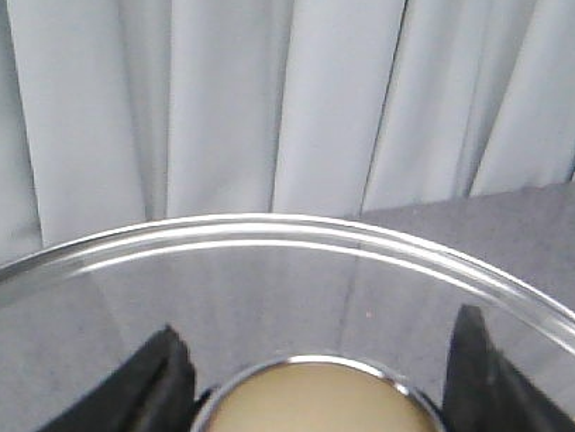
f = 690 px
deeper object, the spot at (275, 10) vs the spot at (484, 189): spot at (484, 189)
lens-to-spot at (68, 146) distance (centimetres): 50.5
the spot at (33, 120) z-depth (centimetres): 48.2
